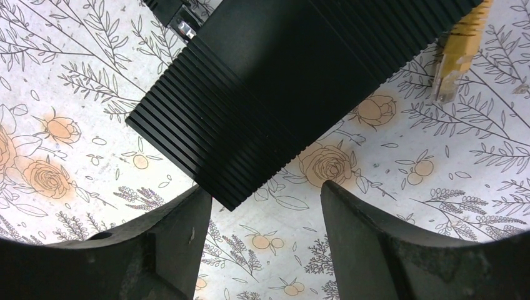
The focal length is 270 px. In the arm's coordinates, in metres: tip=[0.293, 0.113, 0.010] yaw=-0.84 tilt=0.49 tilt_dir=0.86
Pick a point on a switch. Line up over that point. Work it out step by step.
Switch: pixel (300, 81)
Where the gripper would land: (267, 179)
Gap right in the image ≈ 0.016 m
Gap up in the image ≈ 0.058 m
Image right, in the arm's axes = (cos(yaw), sin(yaw)) = (cos(-0.84), sin(-0.84)) = (0.667, -0.745)
Image up, in the arm's axes = (-sin(yaw), cos(yaw)) = (0.745, 0.667)
Move = gap right · image right + gap up · image up = 0.016 · (0.667, -0.745) + 0.058 · (0.745, 0.667) = (0.054, 0.027) m
Target = tip + move = (0.293, 0.113) + (0.054, 0.027) = (0.347, 0.140) m
Distance to move = √(0.054² + 0.027²) = 0.060 m
Already lined up (within 0.02 m)? 0.060 ≥ 0.02, so no
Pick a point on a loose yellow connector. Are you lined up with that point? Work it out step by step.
Loose yellow connector: pixel (456, 56)
Where the gripper would land: (267, 179)
Gap right in the image ≈ 0.083 m
Gap up in the image ≈ 0.068 m
Image right, in the arm's axes = (cos(yaw), sin(yaw)) = (cos(-0.84), sin(-0.84)) = (0.667, -0.745)
Image up, in the arm's axes = (-sin(yaw), cos(yaw)) = (0.745, 0.667)
Move = gap right · image right + gap up · image up = 0.083 · (0.667, -0.745) + 0.068 · (0.745, 0.667) = (0.106, -0.016) m
Target = tip + move = (0.293, 0.113) + (0.106, -0.016) = (0.399, 0.097) m
Distance to move = √(0.106² + (-0.016)²) = 0.107 m
Lined up (within 0.02 m)? 0.107 ≥ 0.02, so no
